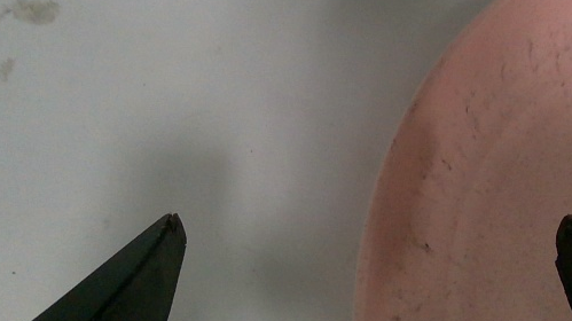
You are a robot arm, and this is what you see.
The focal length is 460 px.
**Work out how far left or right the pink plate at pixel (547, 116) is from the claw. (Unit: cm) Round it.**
Right: 6 cm

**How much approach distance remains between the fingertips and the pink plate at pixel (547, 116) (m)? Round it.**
0.05 m

